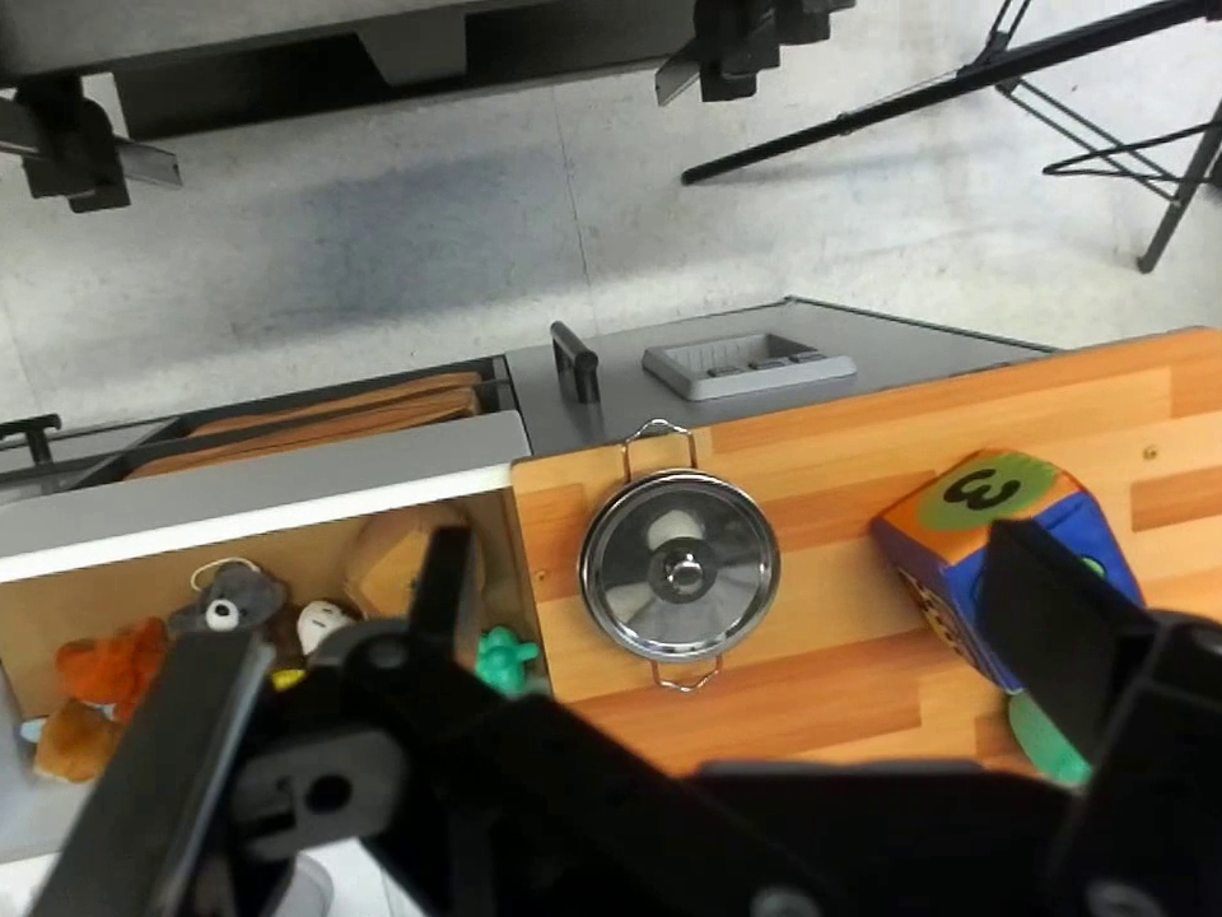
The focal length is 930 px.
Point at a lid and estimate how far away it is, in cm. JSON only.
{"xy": [681, 552], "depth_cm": 47.3}
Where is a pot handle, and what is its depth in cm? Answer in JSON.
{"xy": [665, 683], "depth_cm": 50.9}
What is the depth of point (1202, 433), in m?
0.511
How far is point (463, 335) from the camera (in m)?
1.055
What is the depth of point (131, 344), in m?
1.014
